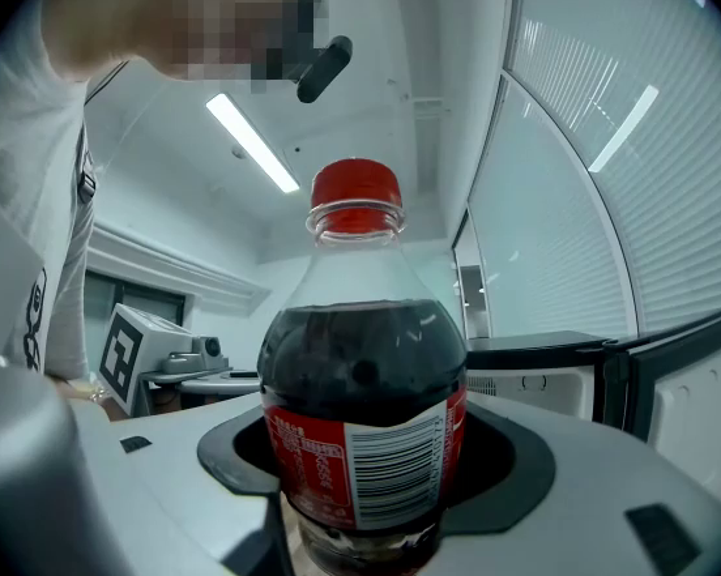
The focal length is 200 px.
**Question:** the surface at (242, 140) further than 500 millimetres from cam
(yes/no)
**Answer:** Yes

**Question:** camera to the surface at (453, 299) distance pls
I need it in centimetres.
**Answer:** 211.8 centimetres

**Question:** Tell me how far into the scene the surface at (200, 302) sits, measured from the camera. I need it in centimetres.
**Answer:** 211.3 centimetres

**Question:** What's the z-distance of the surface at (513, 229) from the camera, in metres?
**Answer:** 0.818 metres

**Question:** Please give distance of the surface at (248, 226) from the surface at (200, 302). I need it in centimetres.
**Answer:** 137.3 centimetres

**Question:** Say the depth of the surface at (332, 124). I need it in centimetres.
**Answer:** 162.4 centimetres

